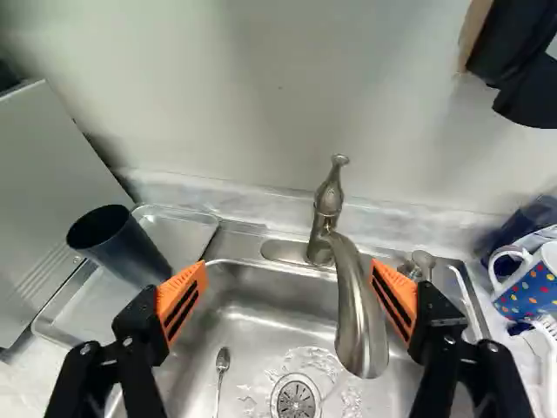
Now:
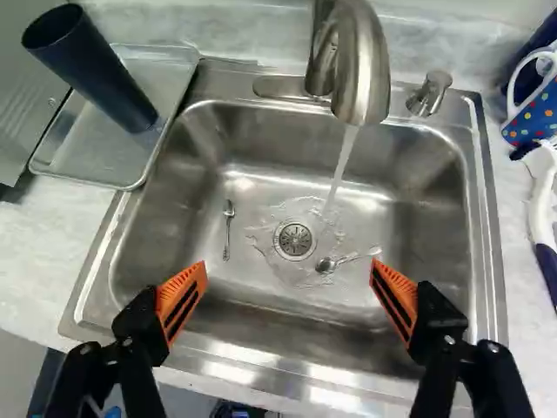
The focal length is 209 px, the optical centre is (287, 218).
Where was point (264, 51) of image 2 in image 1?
[272, 219]
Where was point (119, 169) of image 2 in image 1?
hidden
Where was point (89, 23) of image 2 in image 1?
[131, 225]
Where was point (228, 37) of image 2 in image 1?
[244, 209]
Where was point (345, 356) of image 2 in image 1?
out of view
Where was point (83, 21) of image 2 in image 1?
[127, 225]
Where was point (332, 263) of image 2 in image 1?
out of view
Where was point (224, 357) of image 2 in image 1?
out of view
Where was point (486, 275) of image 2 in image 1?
out of view
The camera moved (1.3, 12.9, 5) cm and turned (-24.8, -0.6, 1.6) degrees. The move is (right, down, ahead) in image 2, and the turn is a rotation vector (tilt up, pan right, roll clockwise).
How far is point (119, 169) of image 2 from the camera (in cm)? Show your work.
In image 1: hidden, so can't triangulate
Depth by eye ≈ 36.3 cm
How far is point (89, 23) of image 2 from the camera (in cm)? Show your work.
In image 1: (131, 225)
Lens distortion: too large to triangulate
Depth by eye ≈ 25.0 cm
